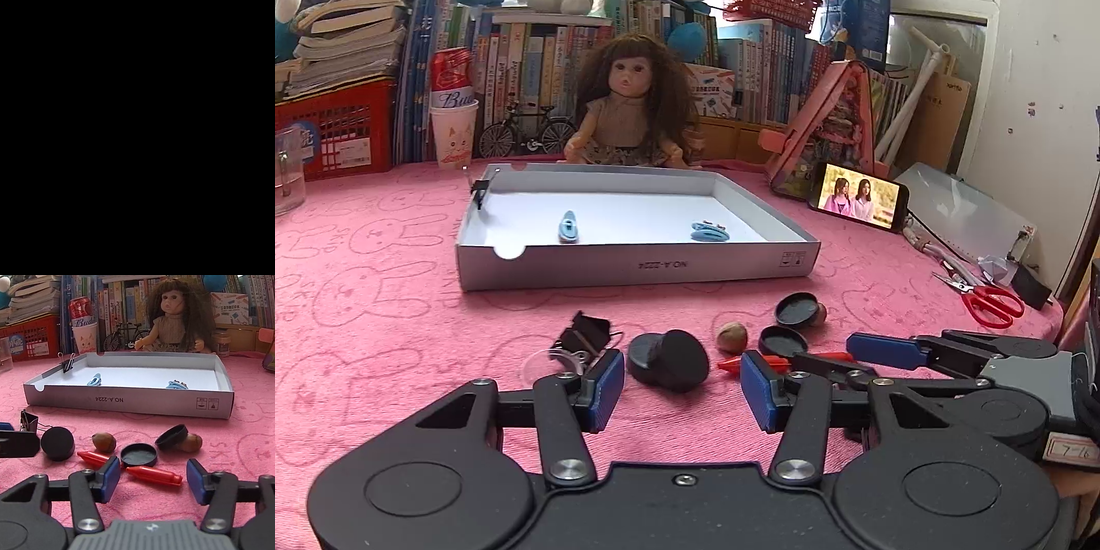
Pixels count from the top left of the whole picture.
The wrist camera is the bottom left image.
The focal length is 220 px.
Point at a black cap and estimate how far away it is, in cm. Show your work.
Position in the image: (139, 455)
Opposite edges: (120, 454), (157, 454)
Span in pixels = 157 - 120 = 37 px
Physical span ≈ 3.4 cm
Depth = focal length * physical span / span in pixels = 220 * 3.4 / 37 = 20.2 cm
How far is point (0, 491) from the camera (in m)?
0.149
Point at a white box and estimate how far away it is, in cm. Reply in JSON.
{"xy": [127, 401], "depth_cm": 26.9}
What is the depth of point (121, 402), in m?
0.271
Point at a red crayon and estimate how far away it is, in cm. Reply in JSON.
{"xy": [154, 474], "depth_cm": 16.6}
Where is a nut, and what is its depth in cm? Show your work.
Position in the image: (104, 442)
Opposite edges: (93, 443), (116, 443)
Span in pixels = 116 - 93 = 23 px
Physical span ≈ 2.2 cm
Depth = focal length * physical span / span in pixels = 220 * 2.2 / 23 = 21.0 cm
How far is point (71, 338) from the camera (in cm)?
66.2
